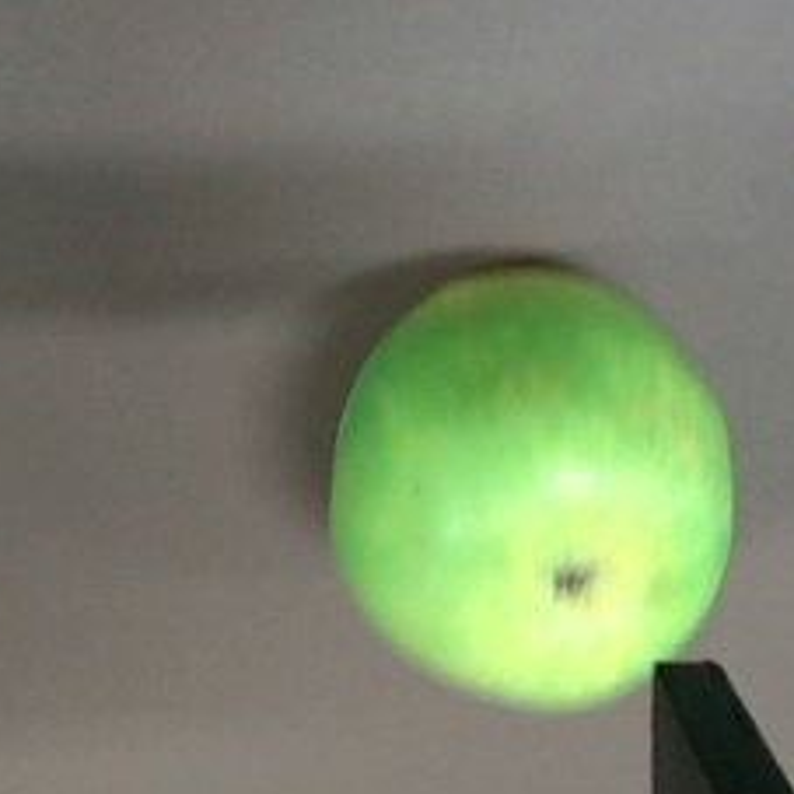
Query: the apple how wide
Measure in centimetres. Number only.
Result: 7.6
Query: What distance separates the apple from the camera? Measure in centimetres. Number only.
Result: 23.9
